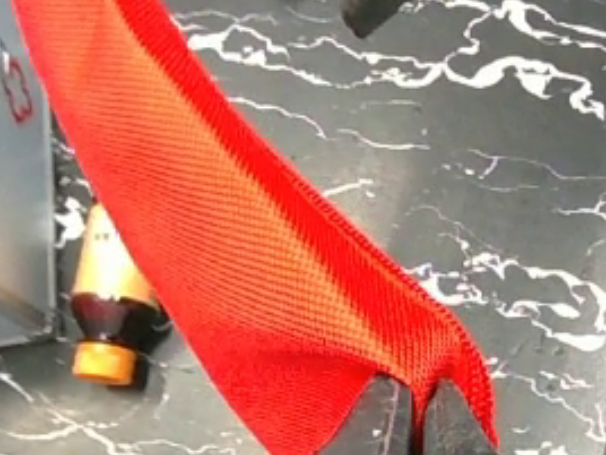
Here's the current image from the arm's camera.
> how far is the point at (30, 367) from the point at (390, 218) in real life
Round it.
0.21 m
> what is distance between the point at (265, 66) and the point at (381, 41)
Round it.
0.07 m
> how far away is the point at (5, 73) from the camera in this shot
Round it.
0.48 m
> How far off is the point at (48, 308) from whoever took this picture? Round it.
0.49 m
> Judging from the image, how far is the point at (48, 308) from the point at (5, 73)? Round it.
0.12 m
